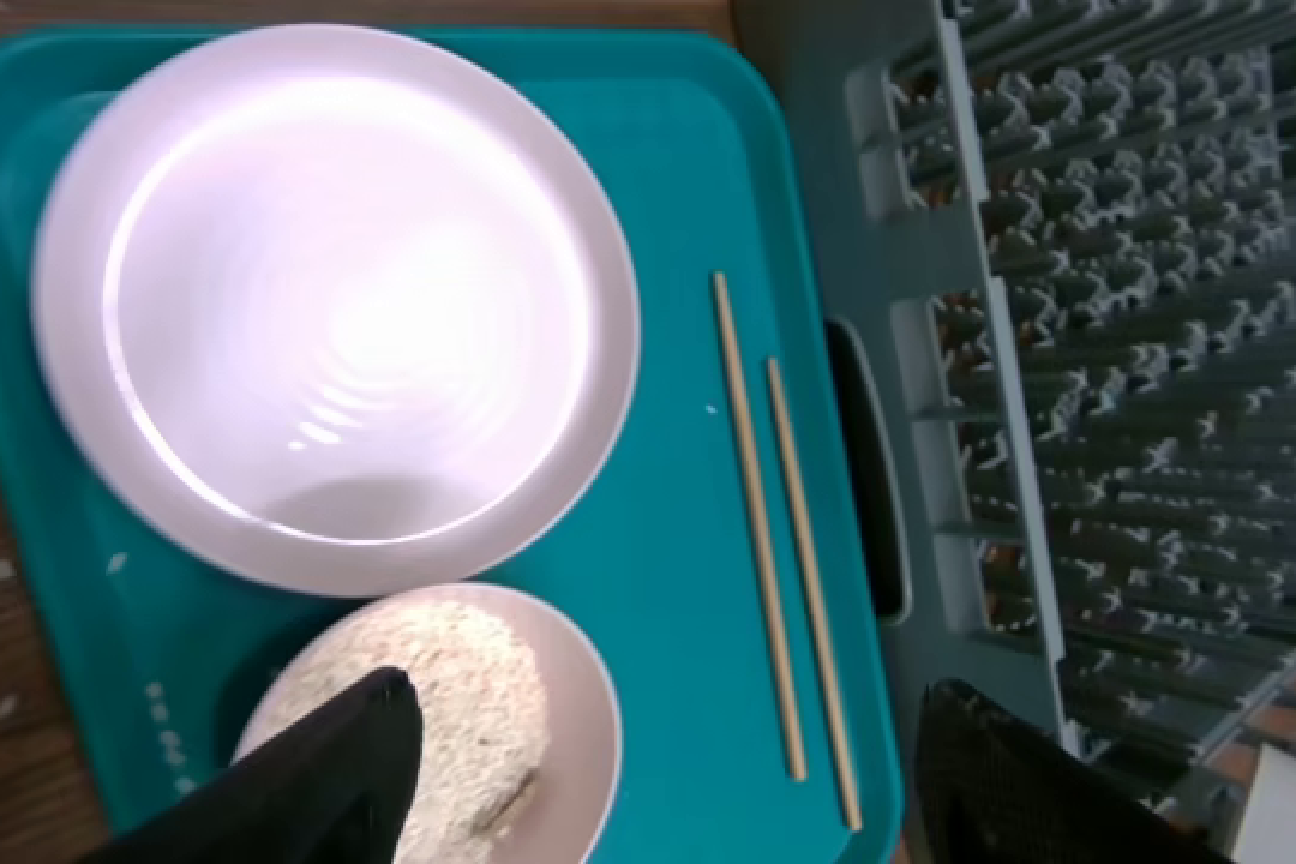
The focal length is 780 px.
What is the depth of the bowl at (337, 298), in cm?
24.0
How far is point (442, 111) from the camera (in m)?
0.273
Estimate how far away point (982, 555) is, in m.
0.345
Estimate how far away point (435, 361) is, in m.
0.281
